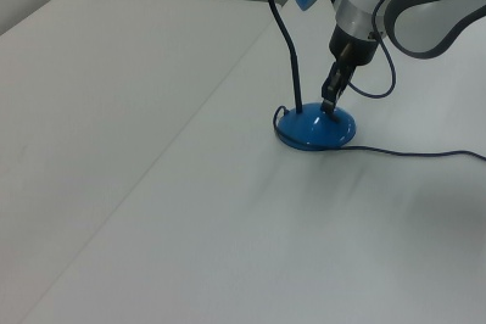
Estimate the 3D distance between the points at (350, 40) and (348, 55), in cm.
2.2
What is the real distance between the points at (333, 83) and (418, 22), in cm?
23.3
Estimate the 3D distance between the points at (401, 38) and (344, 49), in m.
0.17
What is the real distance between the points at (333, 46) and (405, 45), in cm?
18.7
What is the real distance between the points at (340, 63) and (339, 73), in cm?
1.8
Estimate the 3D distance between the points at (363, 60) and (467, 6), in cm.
23.9
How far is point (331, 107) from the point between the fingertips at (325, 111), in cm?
2.0
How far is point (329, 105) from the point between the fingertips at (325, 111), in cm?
2.8
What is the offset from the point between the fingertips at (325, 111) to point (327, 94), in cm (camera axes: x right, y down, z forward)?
-0.4, -2.1, -8.2
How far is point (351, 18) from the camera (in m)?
1.10
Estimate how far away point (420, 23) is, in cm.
96.8
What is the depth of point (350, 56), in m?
1.15
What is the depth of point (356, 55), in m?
1.15
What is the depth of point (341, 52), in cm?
115.4
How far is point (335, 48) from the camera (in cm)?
115.8
